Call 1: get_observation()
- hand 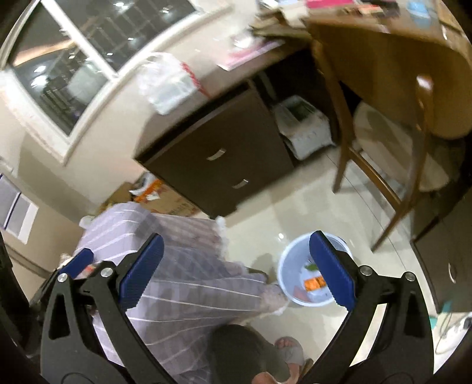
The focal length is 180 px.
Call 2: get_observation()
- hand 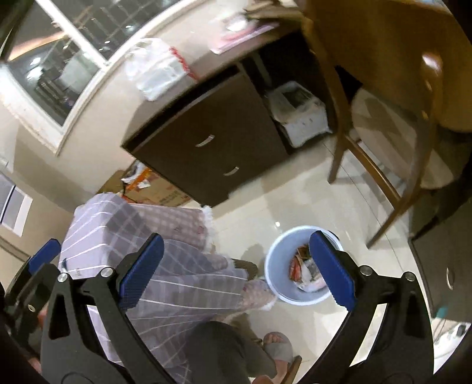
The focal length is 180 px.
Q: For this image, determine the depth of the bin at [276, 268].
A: 55.4 cm
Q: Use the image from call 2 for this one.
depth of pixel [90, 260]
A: 22.2 cm
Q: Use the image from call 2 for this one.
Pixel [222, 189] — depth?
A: 100.9 cm
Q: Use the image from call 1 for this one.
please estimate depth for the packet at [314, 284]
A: 60.6 cm
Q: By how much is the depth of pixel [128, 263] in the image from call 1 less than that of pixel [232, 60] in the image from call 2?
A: 44.4 cm
